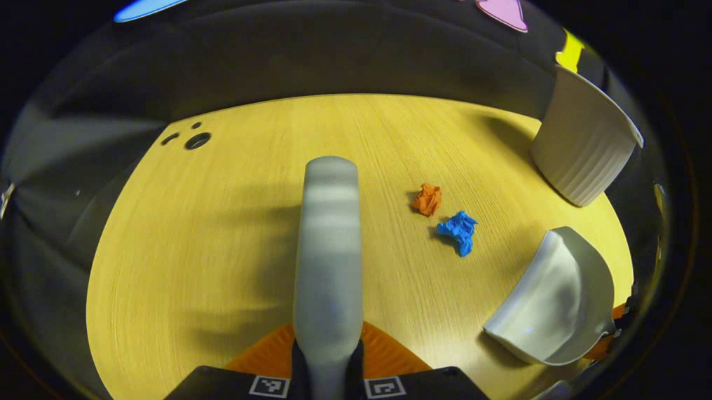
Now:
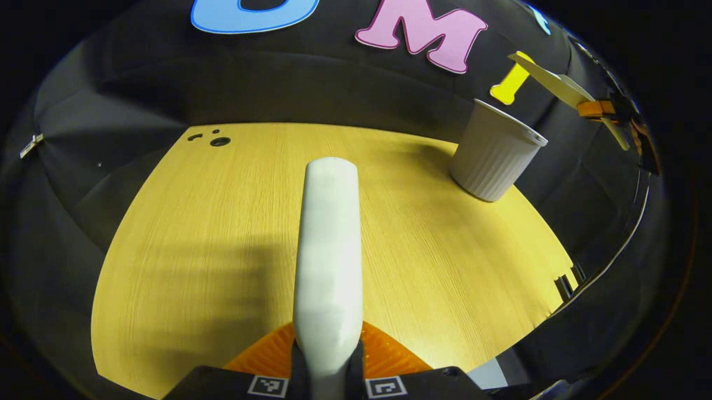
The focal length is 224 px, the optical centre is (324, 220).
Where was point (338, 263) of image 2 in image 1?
moved
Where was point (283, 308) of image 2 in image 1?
hidden
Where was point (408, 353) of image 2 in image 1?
on the gripper
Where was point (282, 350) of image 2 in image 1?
on the gripper
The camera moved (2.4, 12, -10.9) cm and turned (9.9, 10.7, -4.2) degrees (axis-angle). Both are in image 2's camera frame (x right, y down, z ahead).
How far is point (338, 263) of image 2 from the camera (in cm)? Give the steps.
Match in image 1: it moved, so can't triangulate
Estimated depth ≈ 11.1 cm
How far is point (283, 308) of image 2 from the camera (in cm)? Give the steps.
Match in image 1: hidden, so can't triangulate
Estimated depth ≈ 24.9 cm
